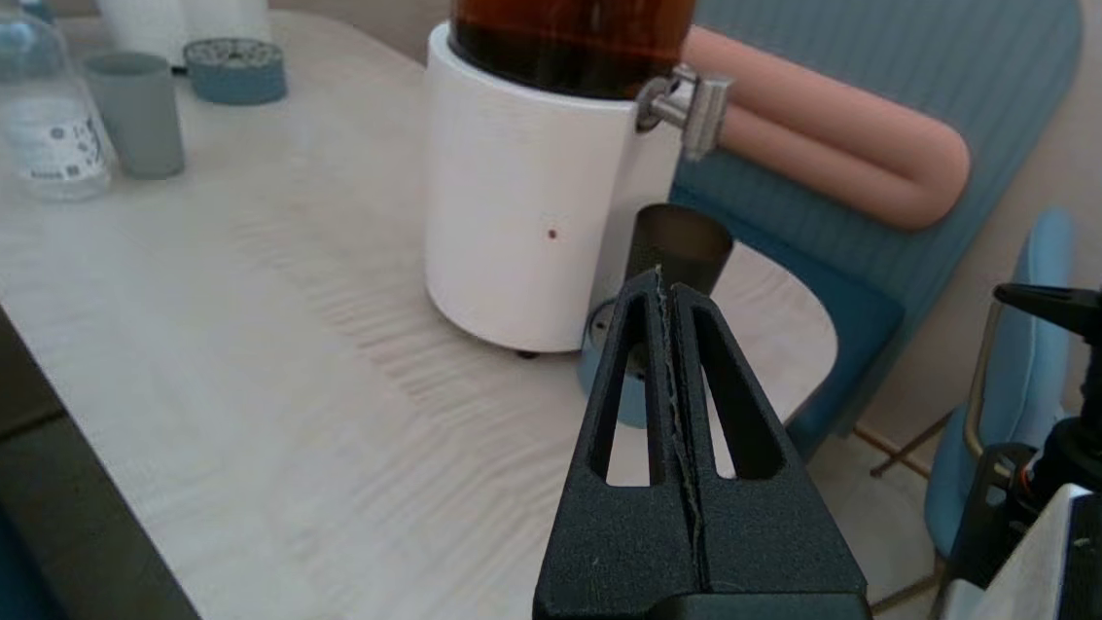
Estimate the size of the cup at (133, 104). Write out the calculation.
Actual size: about 13.2 cm
Endpoints: (124, 52), (147, 178)
Size in pixels = sqrt((147 - 124)^2 + (178 - 52)^2) = 128 px
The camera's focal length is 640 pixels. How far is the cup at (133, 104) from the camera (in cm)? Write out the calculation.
Distance from the camera = focal length * actual size / size in pixels = 640 * 13.2 / 128 = 66.0 cm
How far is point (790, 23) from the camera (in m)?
1.278
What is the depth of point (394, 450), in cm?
47.7
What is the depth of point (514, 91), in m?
0.435
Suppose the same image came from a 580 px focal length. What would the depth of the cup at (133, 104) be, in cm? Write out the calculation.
Distance from the camera = focal length * actual size / size in pixels = 580 * 13.2 / 128 = 59.8 cm
